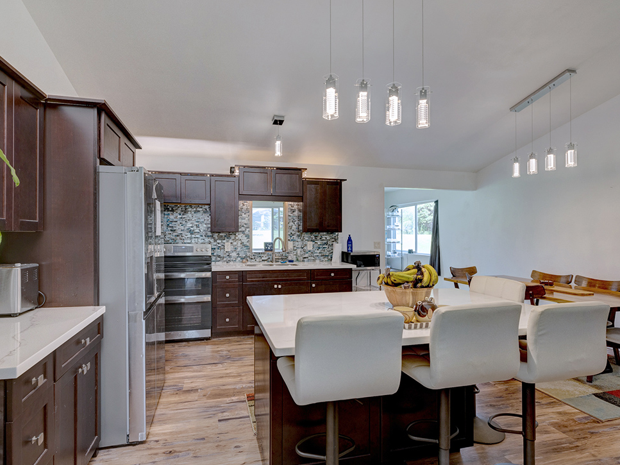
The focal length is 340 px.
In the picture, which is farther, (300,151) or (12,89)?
(300,151)

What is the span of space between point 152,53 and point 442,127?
3.63 m

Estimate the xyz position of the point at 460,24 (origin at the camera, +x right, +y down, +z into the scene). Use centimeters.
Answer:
(125, -176, 294)

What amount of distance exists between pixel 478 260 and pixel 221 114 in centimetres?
535

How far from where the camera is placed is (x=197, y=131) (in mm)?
4239

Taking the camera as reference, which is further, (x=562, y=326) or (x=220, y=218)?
(x=220, y=218)

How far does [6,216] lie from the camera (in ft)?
5.38

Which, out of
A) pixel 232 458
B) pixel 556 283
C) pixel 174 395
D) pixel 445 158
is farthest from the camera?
pixel 445 158

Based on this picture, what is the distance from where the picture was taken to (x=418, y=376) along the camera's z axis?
1.71 metres

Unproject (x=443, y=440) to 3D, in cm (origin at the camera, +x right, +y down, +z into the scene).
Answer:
(65, 102, 175)

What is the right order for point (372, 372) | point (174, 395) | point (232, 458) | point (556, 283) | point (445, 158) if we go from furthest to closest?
point (445, 158), point (556, 283), point (174, 395), point (232, 458), point (372, 372)

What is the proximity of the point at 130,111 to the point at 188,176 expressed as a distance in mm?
1067

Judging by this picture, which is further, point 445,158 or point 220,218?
point 445,158

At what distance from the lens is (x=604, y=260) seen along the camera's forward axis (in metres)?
4.43

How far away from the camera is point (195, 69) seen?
10.4ft

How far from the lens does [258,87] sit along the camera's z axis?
3514mm

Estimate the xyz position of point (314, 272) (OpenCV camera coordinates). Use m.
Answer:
(0.05, 0.55, 4.78)

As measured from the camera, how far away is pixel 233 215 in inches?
187

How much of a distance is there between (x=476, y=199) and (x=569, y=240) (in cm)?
196

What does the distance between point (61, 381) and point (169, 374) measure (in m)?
1.83

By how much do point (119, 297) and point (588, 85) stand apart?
5.17 m

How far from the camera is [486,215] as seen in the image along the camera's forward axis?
20.9ft

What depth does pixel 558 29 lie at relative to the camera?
123 inches
